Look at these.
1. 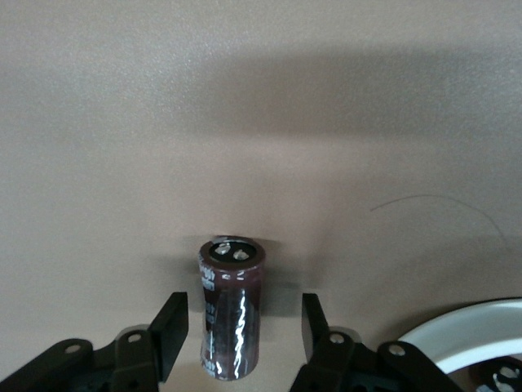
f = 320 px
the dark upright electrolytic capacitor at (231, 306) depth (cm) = 13.5
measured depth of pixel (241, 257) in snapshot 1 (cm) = 13.9
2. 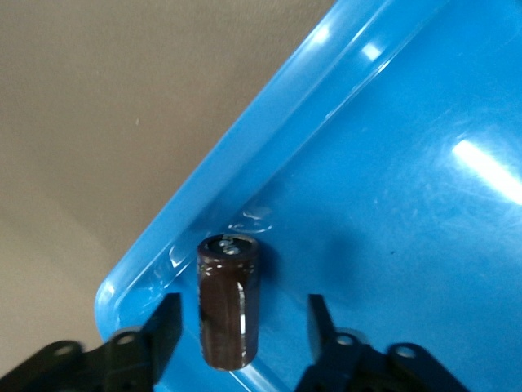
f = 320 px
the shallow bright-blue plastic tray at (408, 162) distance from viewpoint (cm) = 13.1
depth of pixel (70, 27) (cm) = 16.0
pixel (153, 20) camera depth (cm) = 14.7
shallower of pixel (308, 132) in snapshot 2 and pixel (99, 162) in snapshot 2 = pixel (308, 132) in snapshot 2
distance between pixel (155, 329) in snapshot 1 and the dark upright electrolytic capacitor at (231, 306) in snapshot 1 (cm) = 3.1
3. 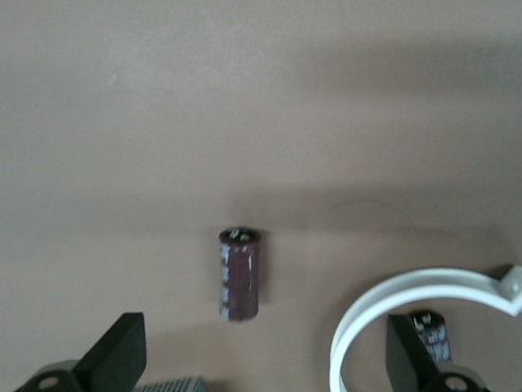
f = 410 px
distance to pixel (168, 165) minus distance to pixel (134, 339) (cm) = 15.2
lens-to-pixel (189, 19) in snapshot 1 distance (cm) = 12.3
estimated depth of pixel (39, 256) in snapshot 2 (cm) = 21.0
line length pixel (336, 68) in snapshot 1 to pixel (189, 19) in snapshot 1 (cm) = 6.1
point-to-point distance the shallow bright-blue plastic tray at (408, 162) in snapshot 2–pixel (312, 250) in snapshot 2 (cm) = 5.8
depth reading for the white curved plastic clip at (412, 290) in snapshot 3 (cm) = 27.2
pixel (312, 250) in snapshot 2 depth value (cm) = 15.2
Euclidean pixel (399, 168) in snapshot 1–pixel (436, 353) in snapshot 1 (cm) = 8.7
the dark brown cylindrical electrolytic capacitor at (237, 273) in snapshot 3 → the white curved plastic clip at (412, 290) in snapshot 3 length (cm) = 11.9
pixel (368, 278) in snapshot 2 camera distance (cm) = 14.9
